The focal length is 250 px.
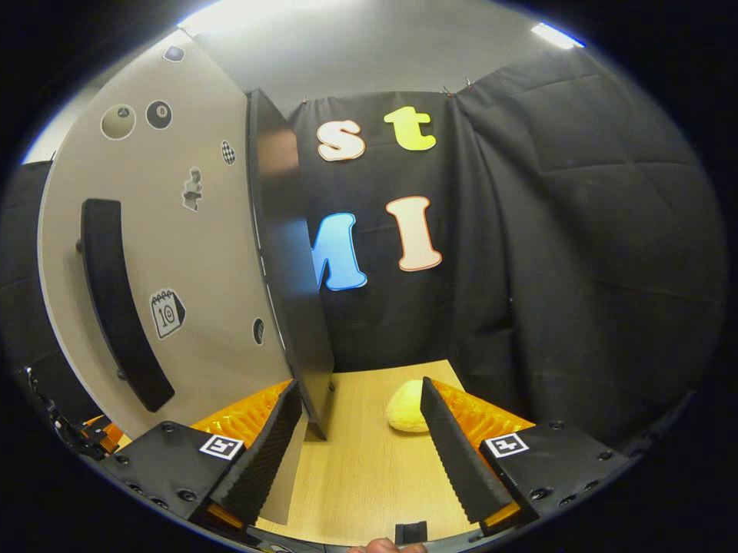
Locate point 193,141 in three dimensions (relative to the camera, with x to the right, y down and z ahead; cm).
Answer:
(-19.8, -17.8, 18.5)

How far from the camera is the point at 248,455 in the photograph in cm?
5.8

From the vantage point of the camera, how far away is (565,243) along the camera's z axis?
507 mm

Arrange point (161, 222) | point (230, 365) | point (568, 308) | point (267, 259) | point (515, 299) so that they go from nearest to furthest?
point (161, 222) → point (230, 365) → point (267, 259) → point (568, 308) → point (515, 299)

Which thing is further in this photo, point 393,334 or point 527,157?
point 393,334

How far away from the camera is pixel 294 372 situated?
40.1cm

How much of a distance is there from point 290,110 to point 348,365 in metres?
1.238

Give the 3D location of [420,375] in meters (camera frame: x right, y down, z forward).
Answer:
(0.170, 0.368, 0.733)

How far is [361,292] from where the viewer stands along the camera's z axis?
857 mm

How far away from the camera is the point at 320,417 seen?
0.447 meters

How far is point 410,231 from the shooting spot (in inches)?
33.33

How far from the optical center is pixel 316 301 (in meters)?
0.655

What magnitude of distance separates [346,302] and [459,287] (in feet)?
1.348

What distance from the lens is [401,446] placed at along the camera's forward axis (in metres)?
0.423

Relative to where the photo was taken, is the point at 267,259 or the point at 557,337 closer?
the point at 267,259

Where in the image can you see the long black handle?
(116,299)

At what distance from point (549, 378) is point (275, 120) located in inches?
42.86

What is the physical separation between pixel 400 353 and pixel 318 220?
2.073 feet
